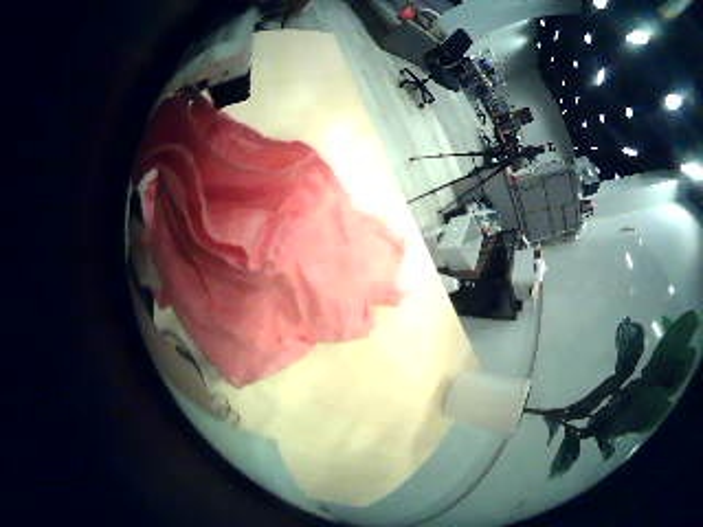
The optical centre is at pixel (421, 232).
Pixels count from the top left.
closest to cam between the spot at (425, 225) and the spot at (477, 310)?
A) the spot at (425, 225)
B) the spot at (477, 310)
B
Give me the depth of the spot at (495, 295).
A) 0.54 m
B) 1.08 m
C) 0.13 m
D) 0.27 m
B
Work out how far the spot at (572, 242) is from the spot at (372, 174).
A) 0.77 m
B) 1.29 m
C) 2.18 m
C
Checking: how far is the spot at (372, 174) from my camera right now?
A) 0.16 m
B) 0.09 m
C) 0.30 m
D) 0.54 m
C
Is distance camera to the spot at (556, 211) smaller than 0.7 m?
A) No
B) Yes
A
